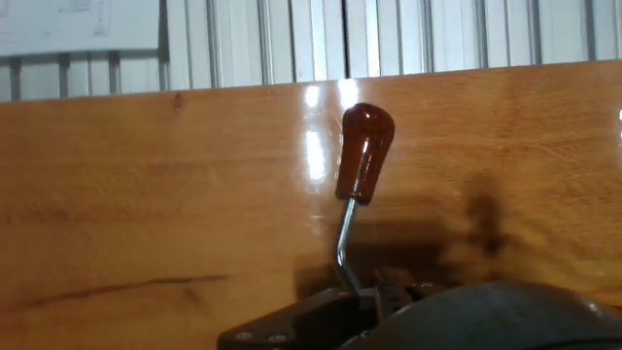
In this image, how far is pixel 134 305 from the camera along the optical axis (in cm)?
38.4

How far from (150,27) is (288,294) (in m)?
0.252

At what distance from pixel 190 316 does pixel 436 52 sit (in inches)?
12.24

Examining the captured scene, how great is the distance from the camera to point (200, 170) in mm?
383

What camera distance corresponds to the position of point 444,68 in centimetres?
37.7

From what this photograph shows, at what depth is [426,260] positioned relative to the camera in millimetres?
374

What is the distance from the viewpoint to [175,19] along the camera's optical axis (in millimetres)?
387

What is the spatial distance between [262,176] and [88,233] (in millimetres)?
160

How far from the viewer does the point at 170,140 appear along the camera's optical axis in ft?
1.259

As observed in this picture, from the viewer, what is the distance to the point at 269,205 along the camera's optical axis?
1.247 ft

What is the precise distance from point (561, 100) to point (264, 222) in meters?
0.271

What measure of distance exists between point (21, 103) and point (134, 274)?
0.595 ft

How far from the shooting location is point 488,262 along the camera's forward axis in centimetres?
37.2

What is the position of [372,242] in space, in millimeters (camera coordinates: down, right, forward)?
(56, 48, 376)

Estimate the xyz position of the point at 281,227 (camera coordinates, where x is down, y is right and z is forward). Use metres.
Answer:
(0.043, -0.031, 0.380)

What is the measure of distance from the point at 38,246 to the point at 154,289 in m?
0.109

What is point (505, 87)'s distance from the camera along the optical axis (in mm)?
373

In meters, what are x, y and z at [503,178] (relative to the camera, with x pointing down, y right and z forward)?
(0.001, 0.158, 0.372)
